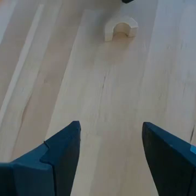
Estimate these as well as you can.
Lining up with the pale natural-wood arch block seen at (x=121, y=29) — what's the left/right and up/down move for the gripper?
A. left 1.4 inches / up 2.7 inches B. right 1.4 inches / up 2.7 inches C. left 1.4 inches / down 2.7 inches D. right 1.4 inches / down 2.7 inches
B. right 1.4 inches / up 2.7 inches
